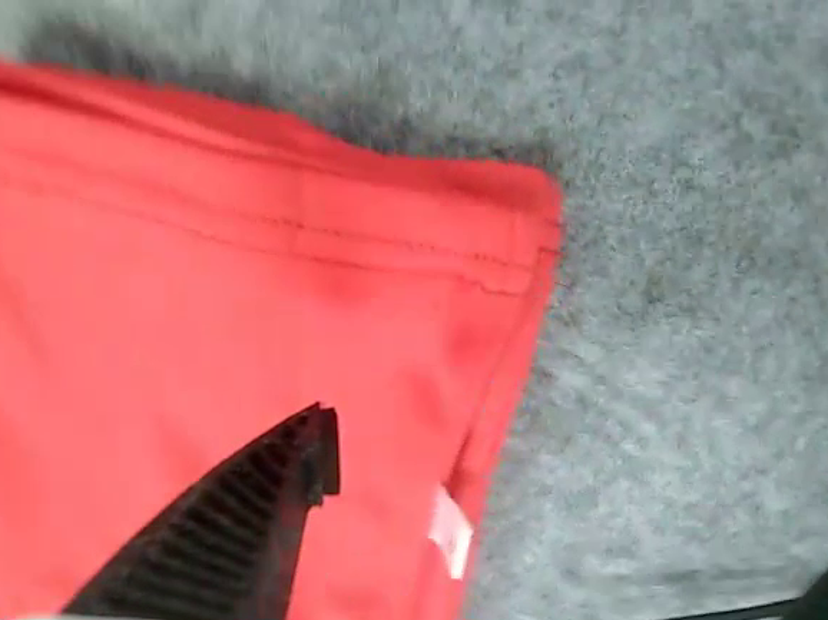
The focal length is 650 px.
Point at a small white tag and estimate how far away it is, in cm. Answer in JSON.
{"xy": [449, 531], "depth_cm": 19.0}
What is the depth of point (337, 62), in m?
0.15
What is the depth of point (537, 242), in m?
0.15
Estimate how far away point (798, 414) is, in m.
0.16
